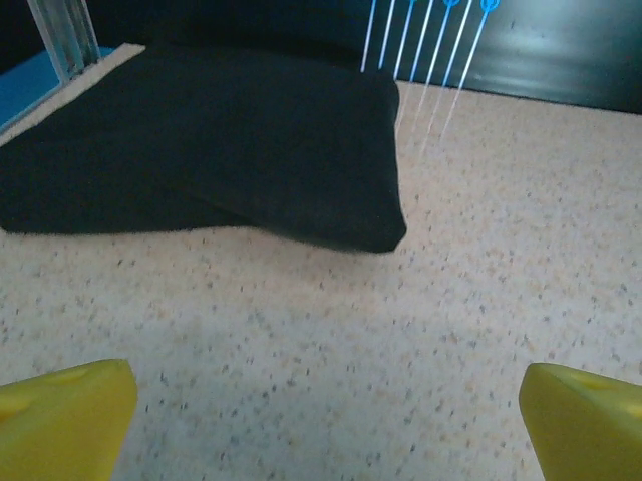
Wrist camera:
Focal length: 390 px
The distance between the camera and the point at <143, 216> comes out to 21.7 centimetres.
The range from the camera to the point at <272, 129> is 25.6 centimetres.
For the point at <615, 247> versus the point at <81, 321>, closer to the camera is the point at <81, 321>.
